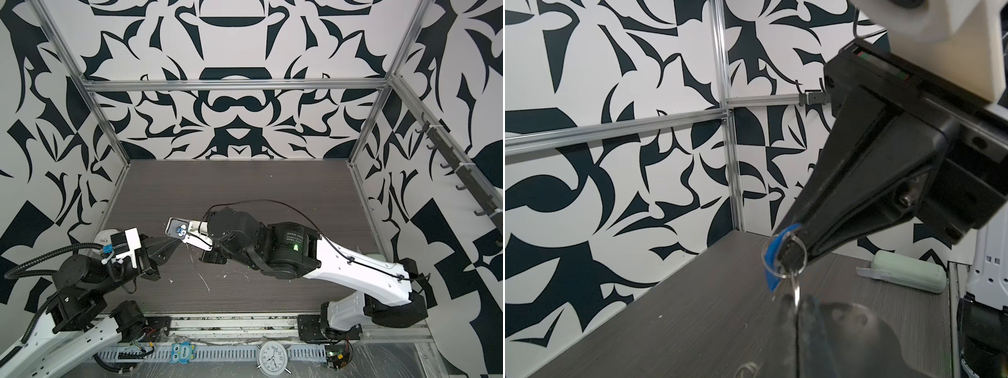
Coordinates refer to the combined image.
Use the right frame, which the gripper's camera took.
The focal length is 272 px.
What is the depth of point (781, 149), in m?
0.932
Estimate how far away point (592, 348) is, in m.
0.568
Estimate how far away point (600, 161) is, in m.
0.647
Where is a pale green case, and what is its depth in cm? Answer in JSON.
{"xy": [908, 272], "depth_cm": 67.1}
